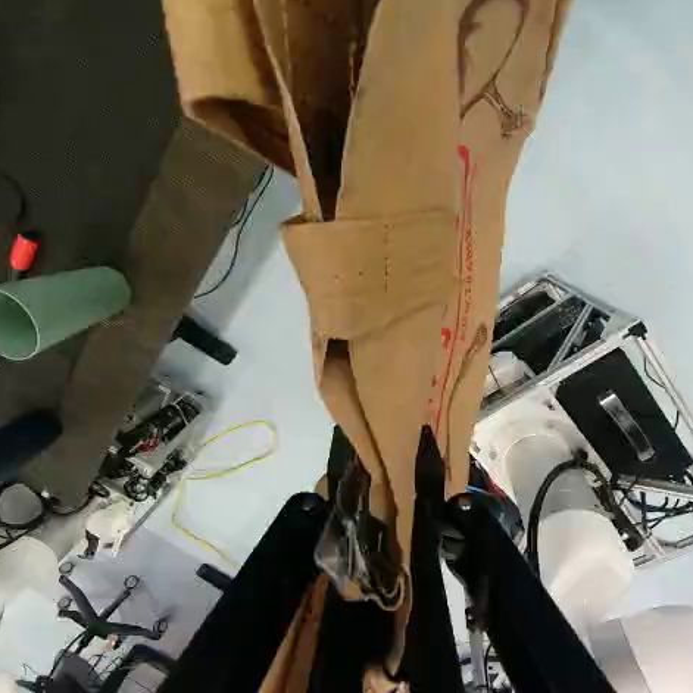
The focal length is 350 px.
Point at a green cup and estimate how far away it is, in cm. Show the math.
Location: (6, 324)
Opposite edges: (44, 276), (57, 341)
Size in pixels = √((57 − 44)² + (341 − 276)²) = 66 px
True size ≈ 8.4 cm
Depth = focal length × true size / size in pixels = 350 × 8.4 / 66 = 44.5 cm
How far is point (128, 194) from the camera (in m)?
0.49
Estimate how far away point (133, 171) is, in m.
0.47
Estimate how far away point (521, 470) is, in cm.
60.2
